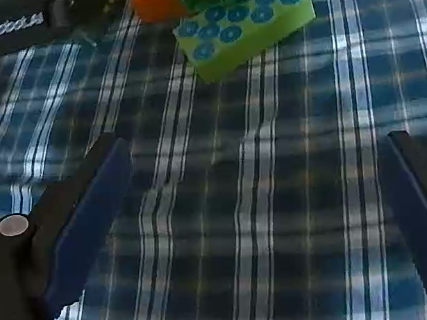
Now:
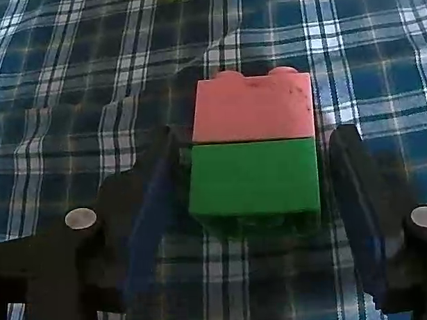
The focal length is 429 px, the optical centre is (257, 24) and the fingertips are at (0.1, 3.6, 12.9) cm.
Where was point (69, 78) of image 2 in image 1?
[112, 159]
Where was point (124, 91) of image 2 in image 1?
[164, 178]
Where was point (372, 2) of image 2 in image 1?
[408, 90]
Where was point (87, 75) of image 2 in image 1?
[129, 157]
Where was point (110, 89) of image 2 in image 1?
[150, 175]
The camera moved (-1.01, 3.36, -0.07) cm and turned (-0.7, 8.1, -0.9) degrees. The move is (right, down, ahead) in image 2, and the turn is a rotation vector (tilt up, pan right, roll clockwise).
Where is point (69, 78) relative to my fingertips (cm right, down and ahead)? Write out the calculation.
Same point in image 1: (112, 159)
Lens distortion: too large to triangulate
Depth by eye: about 16.6 cm
Right of the camera: about -7.9 cm
Down from the camera: about 2.3 cm
From the fingertips = (right, down, depth) - fingertips = (-7.9, 2.3, 16.6) - (0.1, 3.6, 12.9) = (-8.0, -1.3, 3.7) cm
Between the fingers? no
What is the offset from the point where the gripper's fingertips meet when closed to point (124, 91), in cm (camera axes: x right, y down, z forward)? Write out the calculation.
Same point in image 1: (164, 178)
Lens distortion: too large to triangulate
Depth by eye: about 15.8 cm
Right of the camera: about -5.1 cm
Down from the camera: about 2.6 cm
From the fingertips = (right, down, depth) - fingertips = (-5.1, 2.6, 15.8) - (0.1, 3.6, 12.9) = (-5.2, -1.0, 2.9) cm
Between the fingers? no
